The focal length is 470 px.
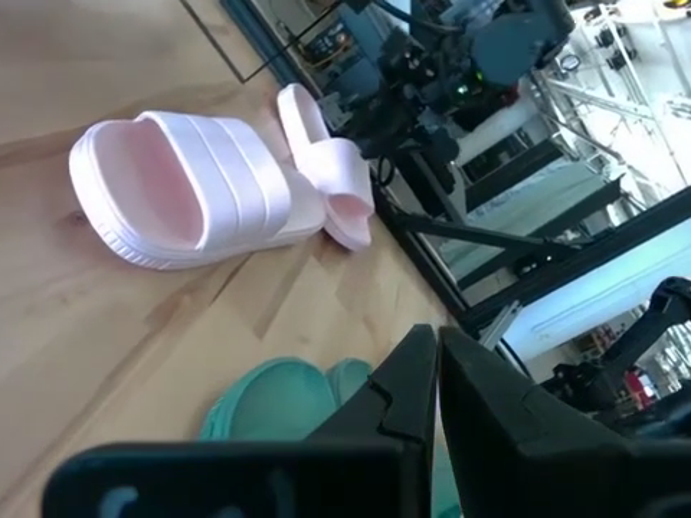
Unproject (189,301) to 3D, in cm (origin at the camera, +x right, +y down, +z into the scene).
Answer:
(-9.4, 2.6, 29.4)

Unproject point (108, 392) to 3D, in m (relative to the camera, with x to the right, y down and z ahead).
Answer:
(-0.107, 0.060, 0.222)

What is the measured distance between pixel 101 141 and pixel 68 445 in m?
0.157

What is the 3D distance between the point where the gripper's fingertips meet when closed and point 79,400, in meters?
0.174

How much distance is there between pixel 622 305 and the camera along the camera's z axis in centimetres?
353.6

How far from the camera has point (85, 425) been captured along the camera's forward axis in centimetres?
20.6

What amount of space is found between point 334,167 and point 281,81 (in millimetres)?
227

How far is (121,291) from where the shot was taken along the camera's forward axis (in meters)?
0.259

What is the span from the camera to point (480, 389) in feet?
0.231

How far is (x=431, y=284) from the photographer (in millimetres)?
791

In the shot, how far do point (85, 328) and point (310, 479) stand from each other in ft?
0.748

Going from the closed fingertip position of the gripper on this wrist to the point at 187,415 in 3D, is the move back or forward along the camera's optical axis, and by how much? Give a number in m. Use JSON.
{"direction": "forward", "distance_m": 0.142}

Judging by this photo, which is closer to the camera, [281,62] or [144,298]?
[144,298]

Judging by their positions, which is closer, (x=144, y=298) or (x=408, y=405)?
(x=408, y=405)

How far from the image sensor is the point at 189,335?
0.280m

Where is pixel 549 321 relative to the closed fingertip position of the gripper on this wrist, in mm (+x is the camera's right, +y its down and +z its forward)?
(1686, 505, 3634)

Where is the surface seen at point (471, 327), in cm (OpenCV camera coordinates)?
(22.2, 12.0, 79.8)

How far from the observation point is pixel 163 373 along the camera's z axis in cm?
25.1

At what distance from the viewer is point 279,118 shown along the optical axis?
0.614 meters

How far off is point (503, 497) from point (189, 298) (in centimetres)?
26.3

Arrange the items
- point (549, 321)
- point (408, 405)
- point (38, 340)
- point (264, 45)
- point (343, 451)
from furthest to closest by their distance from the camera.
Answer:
point (549, 321) → point (264, 45) → point (38, 340) → point (408, 405) → point (343, 451)

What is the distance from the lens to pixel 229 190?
12.58 inches

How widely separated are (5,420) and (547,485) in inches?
8.02

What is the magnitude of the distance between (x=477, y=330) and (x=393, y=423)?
777 millimetres

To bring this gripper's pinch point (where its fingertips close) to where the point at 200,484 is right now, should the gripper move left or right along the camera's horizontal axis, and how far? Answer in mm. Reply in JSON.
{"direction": "left", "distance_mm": 32}

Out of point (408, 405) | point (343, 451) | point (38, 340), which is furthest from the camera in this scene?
point (38, 340)

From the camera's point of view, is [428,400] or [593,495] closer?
[593,495]
